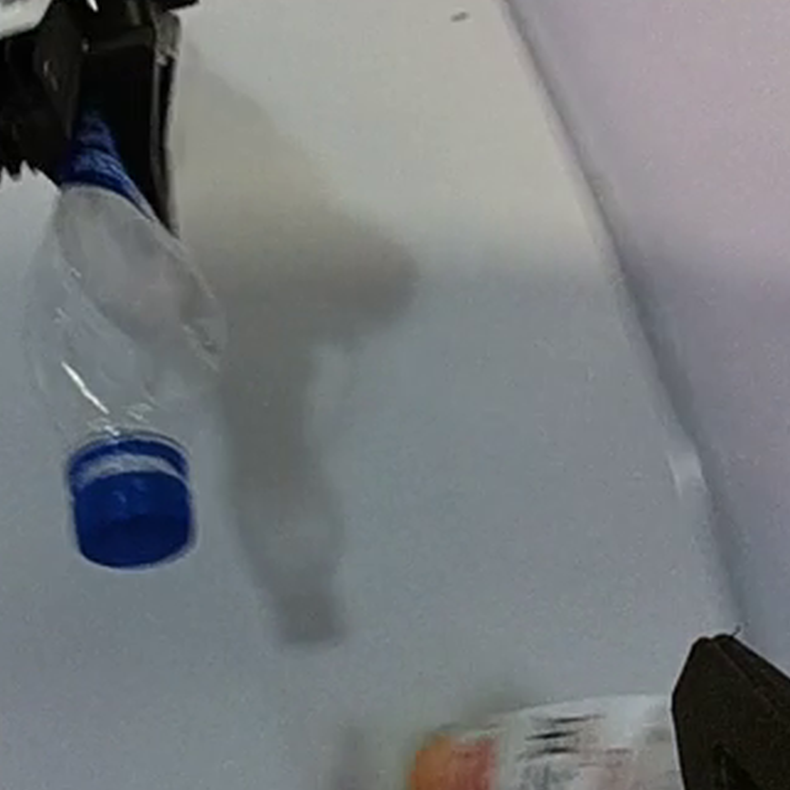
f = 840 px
- With the least rotation, the arm should get the bottle @ column 124, row 313 off the edge of the image. Should the camera yaw left or right?
Options: left | right
- right
- To place a caption next to the bottle @ column 124, row 313 outside the gap between the bottle @ column 124, row 313 and the gripper, should it sit to the right or left of the bottle @ column 124, row 313?
Options: left | right
- left
